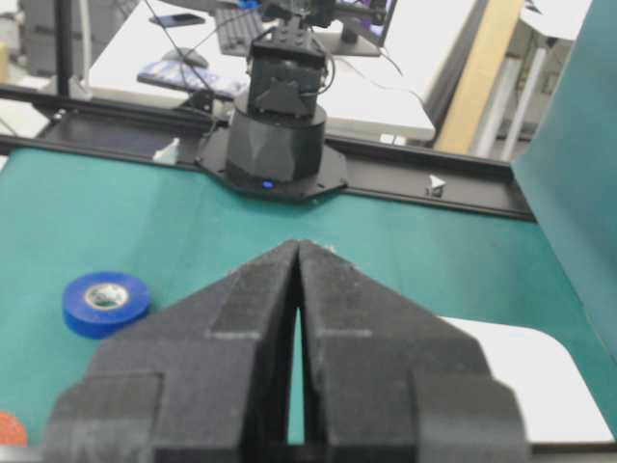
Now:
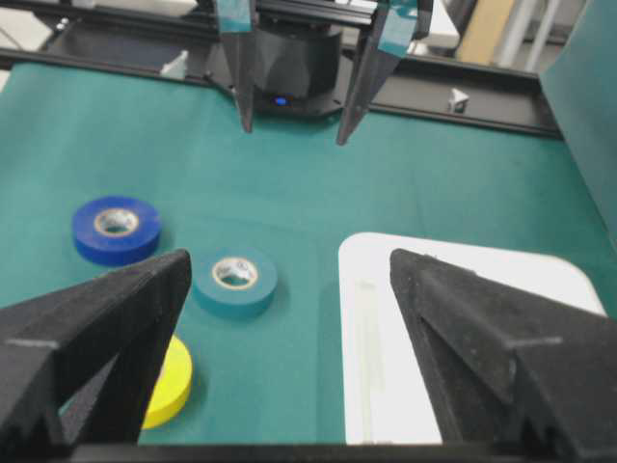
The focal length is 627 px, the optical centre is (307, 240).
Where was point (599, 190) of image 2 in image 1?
[573, 268]
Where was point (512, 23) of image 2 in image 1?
[485, 121]
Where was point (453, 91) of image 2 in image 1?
[431, 177]
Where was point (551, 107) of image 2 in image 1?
[524, 192]
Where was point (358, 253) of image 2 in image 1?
hidden
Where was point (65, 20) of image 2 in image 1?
[62, 111]
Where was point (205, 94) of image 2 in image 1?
[196, 178]
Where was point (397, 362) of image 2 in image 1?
hidden
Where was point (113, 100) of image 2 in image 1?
[106, 184]
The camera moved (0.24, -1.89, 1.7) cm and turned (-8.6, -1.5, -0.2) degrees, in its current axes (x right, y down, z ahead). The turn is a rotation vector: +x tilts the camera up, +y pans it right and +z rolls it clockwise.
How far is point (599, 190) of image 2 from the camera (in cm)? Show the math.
Same point in image 1: (573, 268)
Lens distortion: small
With the camera's turn undone = (573, 268) rotated by (8.6, 1.5, 0.2) degrees = (594, 174)
Shift in y = 174 - 190 = -16 px
Pixels from centre = 174 - 240 = -66 px
Depth = (focal length * move down - pixels from centre * move ahead) / shift = (627 * (-1.89) - (-66) * 1.7) / (-16) = (-1185.03 - (-112.2)) / (-16) = -1072.83 / (-16) = 67.1 cm
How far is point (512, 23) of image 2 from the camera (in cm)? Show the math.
Same point in image 1: (485, 121)
Lens distortion: small
With the camera's turn undone = (485, 121) rotated by (8.6, 1.5, 0.2) degrees = (511, 19)
Shift in y = 19 - 23 = -4 px, too small to triangulate
Depth by eye ~ 218.7 cm
